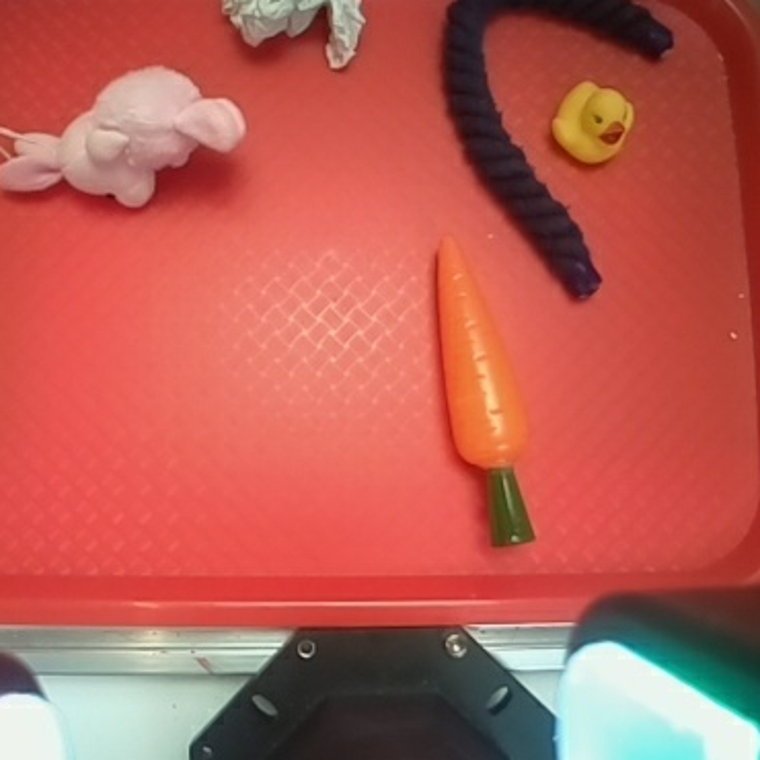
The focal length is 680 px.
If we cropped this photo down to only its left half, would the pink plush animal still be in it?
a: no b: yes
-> b
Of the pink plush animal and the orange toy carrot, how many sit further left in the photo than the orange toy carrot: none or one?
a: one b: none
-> a
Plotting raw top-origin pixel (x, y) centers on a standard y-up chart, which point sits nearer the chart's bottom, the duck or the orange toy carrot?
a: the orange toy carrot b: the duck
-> b
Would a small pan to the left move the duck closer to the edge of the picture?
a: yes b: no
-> a
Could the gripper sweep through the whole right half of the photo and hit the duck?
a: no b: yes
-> b
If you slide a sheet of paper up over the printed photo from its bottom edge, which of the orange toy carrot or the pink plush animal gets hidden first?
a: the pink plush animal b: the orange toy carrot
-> b
